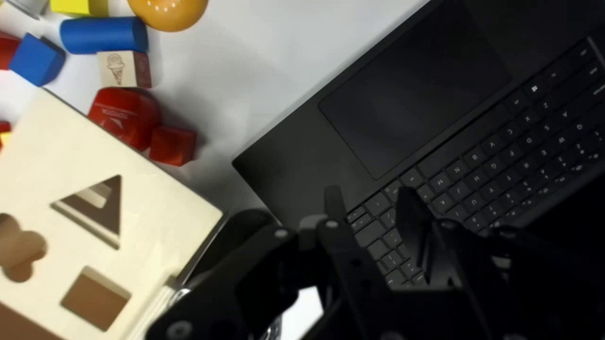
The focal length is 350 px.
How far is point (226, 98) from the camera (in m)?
0.32
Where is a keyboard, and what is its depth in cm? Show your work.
Location: (528, 147)
Edges: (463, 128), (525, 213)
Size in pixels = √((525 − 463)² + (213 − 128)²) = 105 px
Physical size ≈ 10.5 cm
Distance from the camera = focal length × physical size ÷ size in pixels = 350 × 10.5 ÷ 105 = 35.0 cm
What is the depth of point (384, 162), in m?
0.32
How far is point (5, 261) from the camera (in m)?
0.21
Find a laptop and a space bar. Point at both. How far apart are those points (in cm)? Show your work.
Laptop: pixel (459, 116), depth ≈ 31.5 cm
Space bar: pixel (494, 118), depth ≈ 31.6 cm
Offset in the image plane ≈ 3.2 cm
Depth offset = 31.6 − 31.5 = 0.1 cm
Distance = √(offset in the image plane² + depth offset²) = √(3.2² + 0.1²) = 3.2 cm
